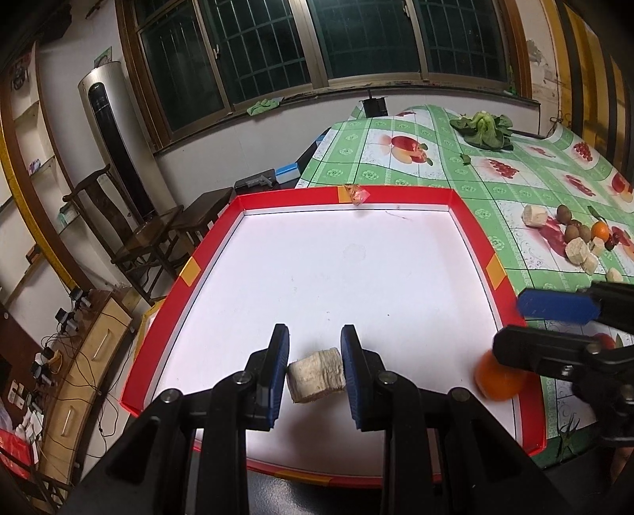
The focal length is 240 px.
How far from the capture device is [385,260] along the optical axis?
20.5 cm

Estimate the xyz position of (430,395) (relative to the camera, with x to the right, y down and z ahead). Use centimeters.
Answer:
(4.0, 4.4, 7.0)

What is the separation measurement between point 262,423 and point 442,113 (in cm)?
70.7

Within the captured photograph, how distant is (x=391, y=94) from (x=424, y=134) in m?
0.961

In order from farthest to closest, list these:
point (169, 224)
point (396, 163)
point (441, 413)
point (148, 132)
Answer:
point (148, 132)
point (169, 224)
point (396, 163)
point (441, 413)

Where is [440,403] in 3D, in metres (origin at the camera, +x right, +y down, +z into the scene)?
(0.042, 0.045, 0.065)

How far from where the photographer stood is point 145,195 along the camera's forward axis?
1.314m

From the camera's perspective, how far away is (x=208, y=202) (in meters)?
1.241

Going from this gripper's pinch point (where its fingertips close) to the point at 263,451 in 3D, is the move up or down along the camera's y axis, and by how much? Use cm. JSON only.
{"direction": "down", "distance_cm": 6.9}

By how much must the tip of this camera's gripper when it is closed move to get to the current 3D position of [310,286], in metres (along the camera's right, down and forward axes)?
(-0.003, -0.020, 0.066)

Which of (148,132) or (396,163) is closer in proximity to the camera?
(396,163)

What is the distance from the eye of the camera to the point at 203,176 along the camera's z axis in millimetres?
1577

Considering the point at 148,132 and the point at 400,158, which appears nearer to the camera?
the point at 400,158

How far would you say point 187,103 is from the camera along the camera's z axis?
4.311 feet

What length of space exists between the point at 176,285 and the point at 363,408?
181 millimetres

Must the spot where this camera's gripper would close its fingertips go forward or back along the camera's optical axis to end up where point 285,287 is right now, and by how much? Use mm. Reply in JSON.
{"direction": "forward", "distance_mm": 69}

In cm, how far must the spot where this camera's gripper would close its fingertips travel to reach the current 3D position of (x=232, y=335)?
7.6

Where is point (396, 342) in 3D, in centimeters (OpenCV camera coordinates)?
(5.3, 4.8, 14.7)

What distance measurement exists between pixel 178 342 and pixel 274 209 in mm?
185

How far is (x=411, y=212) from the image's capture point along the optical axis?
0.823 feet

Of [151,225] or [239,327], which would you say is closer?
[239,327]

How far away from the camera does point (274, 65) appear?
3.824 ft

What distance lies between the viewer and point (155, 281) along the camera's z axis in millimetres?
1409

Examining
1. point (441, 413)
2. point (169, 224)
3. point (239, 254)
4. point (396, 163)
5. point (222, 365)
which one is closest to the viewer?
point (441, 413)

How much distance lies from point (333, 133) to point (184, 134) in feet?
5.273

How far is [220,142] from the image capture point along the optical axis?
138.4 centimetres

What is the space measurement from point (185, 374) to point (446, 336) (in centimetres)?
18.8
